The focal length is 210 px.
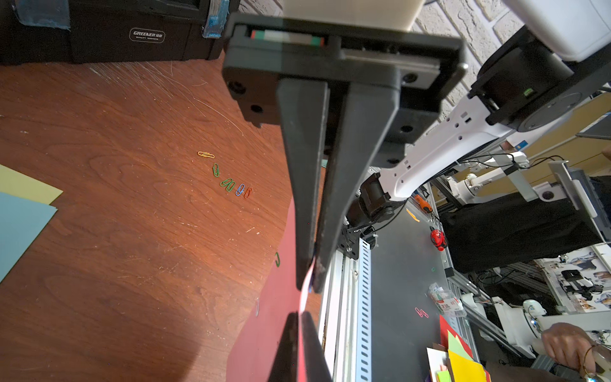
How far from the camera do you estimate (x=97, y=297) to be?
22.8 centimetres

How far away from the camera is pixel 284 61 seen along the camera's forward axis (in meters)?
0.09

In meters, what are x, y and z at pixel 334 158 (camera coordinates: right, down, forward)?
(0.014, -0.015, 0.092)

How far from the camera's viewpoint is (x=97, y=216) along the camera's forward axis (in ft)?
0.85

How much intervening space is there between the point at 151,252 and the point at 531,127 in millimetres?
533

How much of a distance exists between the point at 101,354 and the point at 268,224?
0.25 m

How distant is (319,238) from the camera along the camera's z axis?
0.10 m

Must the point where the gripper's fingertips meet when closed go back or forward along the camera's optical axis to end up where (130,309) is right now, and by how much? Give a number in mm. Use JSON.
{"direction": "forward", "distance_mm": 143}

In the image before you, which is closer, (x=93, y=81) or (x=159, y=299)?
(x=159, y=299)

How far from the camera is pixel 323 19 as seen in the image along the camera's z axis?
91 mm

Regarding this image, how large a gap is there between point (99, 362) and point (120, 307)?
46 millimetres

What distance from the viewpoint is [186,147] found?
1.208 feet

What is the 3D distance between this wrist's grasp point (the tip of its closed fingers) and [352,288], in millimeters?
387

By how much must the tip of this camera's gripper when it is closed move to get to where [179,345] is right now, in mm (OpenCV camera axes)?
(-142, 111, 154)

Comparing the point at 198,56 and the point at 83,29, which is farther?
the point at 198,56

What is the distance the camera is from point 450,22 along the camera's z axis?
0.48 meters

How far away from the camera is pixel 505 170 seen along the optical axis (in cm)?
63.2

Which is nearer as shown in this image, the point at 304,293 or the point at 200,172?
the point at 304,293

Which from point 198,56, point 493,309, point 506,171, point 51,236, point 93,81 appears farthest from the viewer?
point 493,309

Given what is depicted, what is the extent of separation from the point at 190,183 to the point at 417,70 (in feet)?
1.12

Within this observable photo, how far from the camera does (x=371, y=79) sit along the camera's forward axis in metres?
0.09

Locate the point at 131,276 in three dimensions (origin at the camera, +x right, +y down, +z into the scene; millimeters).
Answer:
(-199, 88, 252)

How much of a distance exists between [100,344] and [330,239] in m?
0.27

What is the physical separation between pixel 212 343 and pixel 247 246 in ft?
0.42

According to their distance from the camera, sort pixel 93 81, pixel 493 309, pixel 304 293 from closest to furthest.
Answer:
pixel 304 293 → pixel 93 81 → pixel 493 309

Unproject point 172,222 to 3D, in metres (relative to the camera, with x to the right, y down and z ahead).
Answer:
(-0.181, 0.035, 0.303)

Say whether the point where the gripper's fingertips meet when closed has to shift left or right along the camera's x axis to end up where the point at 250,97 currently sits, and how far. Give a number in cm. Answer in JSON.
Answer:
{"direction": "left", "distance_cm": 2.4}
